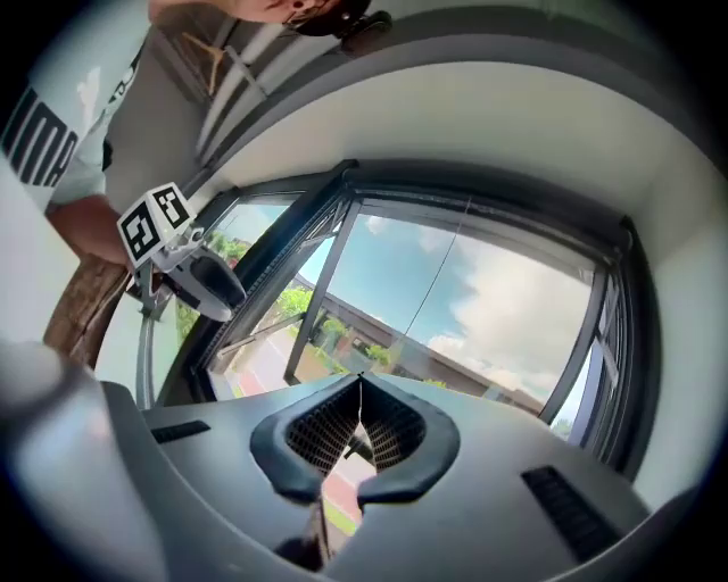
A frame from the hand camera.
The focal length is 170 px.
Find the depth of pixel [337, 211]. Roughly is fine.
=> About 549 millimetres.
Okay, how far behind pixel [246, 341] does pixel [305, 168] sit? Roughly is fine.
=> About 309 millimetres.
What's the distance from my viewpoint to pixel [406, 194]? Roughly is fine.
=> About 450 millimetres.
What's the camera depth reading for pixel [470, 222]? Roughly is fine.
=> About 400 millimetres.
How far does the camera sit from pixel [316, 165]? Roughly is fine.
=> About 704 millimetres.
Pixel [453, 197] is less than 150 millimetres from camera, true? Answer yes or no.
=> No.
